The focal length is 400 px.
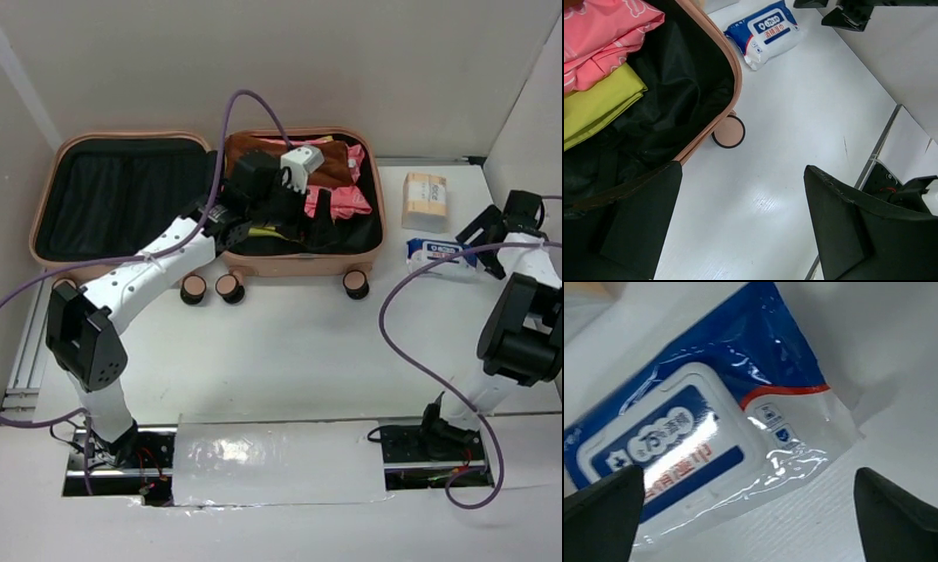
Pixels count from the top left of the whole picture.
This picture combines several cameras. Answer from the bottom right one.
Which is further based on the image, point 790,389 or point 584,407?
point 584,407

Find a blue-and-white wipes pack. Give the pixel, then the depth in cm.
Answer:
(693, 437), 19.6 cm

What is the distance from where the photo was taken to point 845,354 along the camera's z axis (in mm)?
207

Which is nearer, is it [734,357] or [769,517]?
[734,357]

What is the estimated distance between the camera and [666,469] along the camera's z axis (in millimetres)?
204

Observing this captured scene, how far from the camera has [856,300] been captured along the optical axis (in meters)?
0.199

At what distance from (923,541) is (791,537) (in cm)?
16.7

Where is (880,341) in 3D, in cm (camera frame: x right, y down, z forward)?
(6.5, -4.0, 20.0)

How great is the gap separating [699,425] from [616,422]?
4.7 centimetres

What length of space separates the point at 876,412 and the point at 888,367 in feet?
0.079

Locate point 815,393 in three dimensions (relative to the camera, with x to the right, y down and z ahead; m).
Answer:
(0.031, -0.014, 0.191)

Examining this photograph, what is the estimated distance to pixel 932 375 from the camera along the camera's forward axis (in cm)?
19.6

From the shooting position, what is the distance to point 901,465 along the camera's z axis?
0.695 ft

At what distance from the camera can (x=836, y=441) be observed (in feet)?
0.633

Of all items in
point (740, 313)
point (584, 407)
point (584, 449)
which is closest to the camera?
point (740, 313)

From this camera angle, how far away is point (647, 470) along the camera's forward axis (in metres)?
0.207

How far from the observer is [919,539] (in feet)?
0.277

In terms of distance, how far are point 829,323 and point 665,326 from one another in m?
0.095
